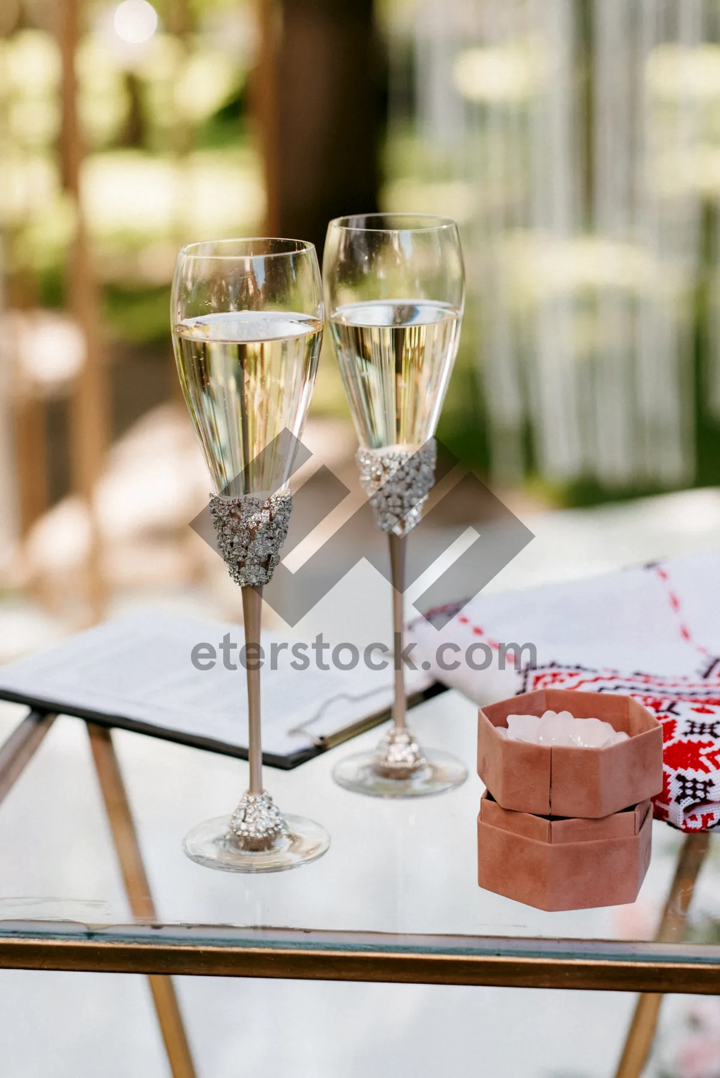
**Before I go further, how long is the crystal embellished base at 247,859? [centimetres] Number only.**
6.3

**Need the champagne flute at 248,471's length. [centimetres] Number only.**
24.8

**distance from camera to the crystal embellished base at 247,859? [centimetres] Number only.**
82.8

